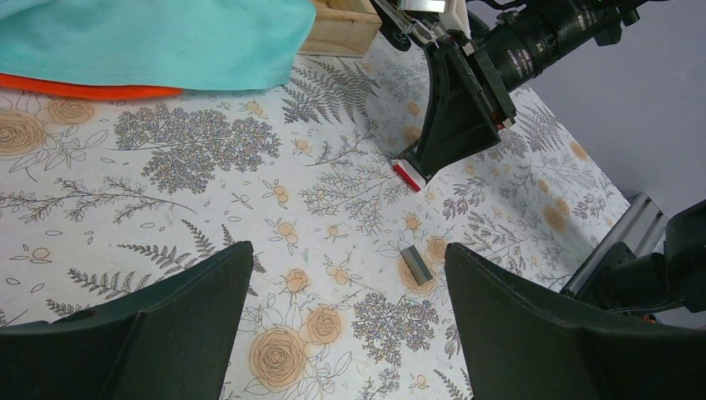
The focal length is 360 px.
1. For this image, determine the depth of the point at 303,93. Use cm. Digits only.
38.4
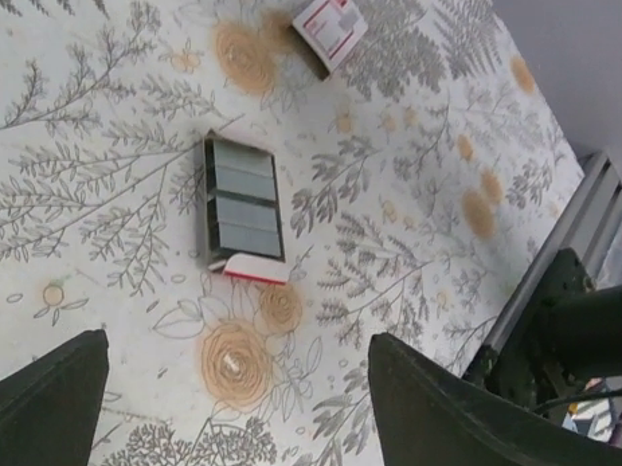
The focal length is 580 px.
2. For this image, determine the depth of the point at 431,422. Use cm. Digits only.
10.0
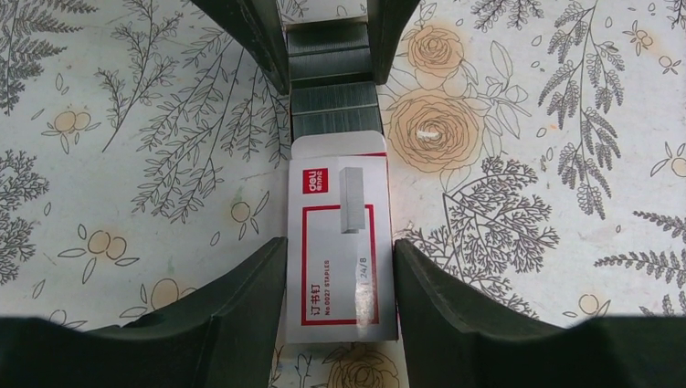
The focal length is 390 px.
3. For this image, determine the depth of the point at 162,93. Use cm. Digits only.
17.9
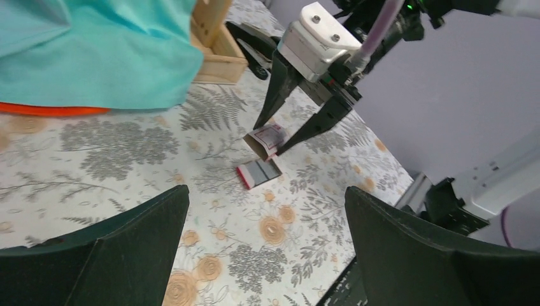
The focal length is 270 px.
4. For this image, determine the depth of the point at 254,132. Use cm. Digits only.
33.4
